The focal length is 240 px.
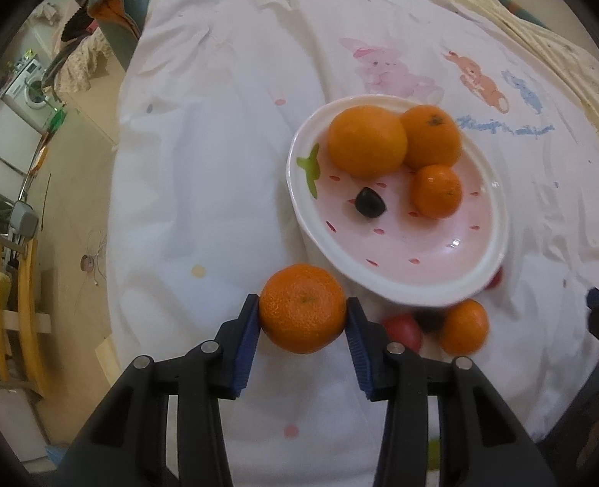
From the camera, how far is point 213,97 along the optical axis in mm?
189

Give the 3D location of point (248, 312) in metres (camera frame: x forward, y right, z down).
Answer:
(0.100, -0.023, 0.031)

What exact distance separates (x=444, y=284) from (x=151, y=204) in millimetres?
223

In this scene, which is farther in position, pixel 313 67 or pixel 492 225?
pixel 313 67

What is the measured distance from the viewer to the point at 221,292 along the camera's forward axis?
14.6 cm

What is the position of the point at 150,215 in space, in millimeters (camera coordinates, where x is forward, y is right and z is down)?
(151, -111, -21)

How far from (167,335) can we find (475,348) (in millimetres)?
211

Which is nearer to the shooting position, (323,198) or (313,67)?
(323,198)

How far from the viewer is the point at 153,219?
149 mm

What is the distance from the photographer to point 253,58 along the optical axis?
0.709 ft

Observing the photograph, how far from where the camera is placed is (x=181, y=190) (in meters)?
0.159

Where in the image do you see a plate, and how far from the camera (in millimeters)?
(488, 261), 141 millimeters

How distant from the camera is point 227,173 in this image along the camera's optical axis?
172 millimetres

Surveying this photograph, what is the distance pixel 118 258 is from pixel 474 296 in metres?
0.290

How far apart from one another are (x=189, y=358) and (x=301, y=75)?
26.7 cm

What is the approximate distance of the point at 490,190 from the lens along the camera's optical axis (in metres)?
0.164

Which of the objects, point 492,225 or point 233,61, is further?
point 233,61

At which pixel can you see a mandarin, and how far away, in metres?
(302, 308), 0.101 metres

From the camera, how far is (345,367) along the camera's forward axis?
0.141 metres
